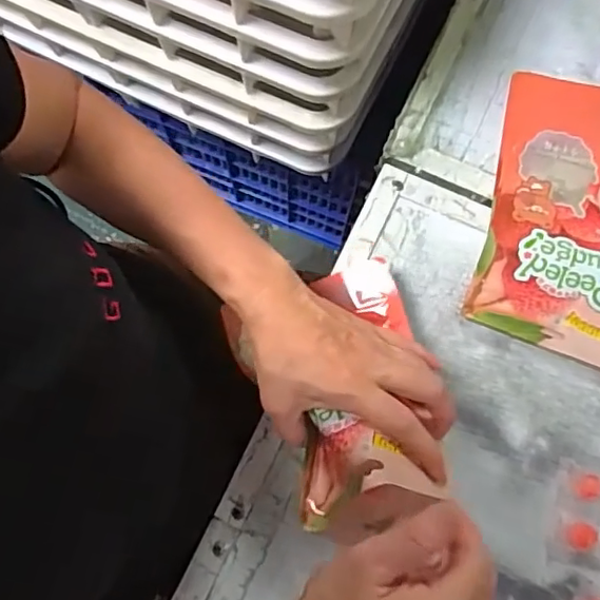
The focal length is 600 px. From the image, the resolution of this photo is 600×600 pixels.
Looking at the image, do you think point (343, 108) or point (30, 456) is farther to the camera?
point (343, 108)

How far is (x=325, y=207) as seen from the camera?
107.3cm

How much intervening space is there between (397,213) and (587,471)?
27.5cm

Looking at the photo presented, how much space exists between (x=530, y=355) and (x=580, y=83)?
280mm

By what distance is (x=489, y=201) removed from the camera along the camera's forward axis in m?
0.576

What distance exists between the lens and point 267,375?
0.414 m

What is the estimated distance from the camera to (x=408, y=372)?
421mm

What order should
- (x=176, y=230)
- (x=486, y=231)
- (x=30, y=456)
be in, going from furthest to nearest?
(x=486, y=231) > (x=176, y=230) > (x=30, y=456)

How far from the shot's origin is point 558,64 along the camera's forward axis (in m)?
0.606

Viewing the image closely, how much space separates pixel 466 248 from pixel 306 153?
0.270 metres

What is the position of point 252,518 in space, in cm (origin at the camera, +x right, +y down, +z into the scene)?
(-4.0, 18.1, 51.4)

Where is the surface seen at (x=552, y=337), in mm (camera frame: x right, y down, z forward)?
(220, 32, 537)

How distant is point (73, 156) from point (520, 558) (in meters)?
0.469

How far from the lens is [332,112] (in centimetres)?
64.1

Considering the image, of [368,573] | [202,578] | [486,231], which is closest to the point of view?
[368,573]

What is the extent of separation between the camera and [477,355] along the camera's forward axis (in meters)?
0.546

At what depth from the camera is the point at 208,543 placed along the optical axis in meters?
0.508

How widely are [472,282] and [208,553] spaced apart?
32.5 cm

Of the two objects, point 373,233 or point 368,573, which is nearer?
point 368,573

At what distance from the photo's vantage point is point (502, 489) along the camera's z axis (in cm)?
51.6

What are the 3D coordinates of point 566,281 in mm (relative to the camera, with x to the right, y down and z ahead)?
(236, -18, 540)

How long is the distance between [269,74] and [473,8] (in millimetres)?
220

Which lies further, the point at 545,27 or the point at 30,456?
the point at 545,27
